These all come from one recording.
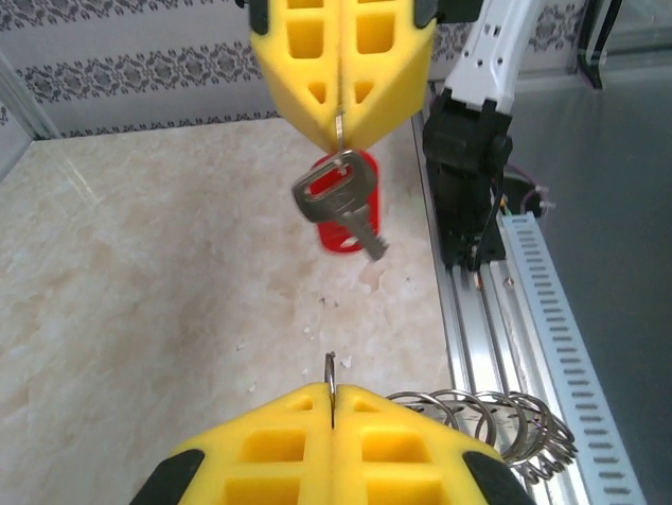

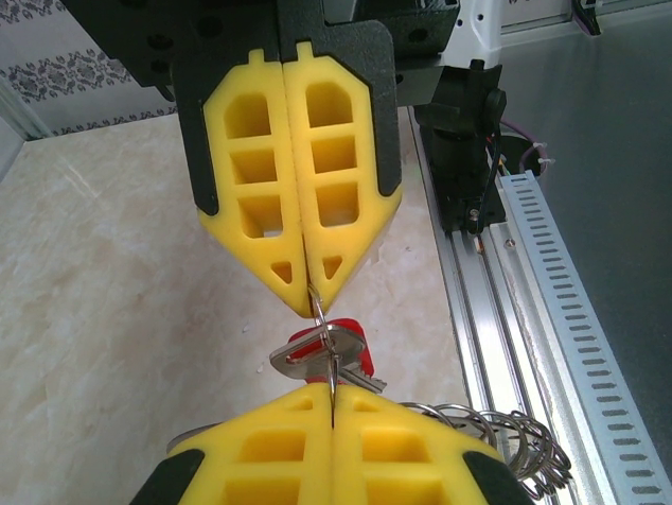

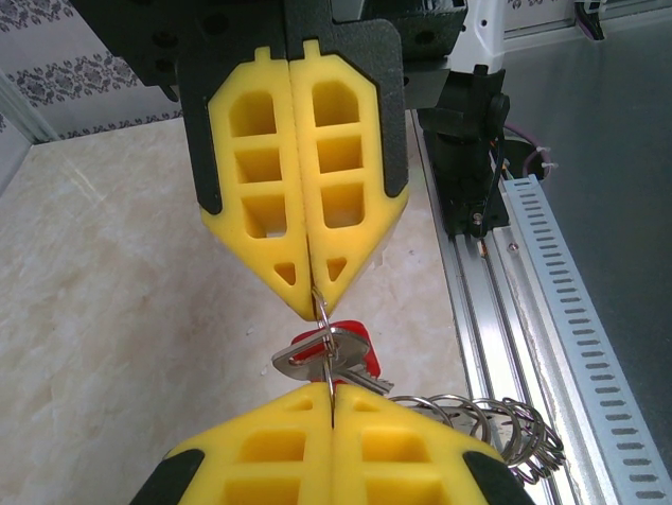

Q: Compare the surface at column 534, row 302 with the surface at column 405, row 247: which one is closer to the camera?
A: surface at column 534, row 302
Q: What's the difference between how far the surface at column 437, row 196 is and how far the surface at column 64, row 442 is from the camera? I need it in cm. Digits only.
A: 10.2
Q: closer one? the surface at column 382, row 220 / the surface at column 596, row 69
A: surface at column 382, row 220
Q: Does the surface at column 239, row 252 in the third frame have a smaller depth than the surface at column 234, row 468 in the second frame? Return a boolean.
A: false
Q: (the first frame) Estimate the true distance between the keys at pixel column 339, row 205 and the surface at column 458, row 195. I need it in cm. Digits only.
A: 39.4
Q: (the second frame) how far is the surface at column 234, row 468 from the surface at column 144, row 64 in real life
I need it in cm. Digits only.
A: 11.1
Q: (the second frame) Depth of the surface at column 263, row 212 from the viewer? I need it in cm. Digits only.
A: 11.1
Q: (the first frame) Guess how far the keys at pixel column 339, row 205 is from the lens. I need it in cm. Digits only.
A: 12.5
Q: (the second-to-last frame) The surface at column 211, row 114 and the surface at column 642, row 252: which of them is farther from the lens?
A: surface at column 642, row 252
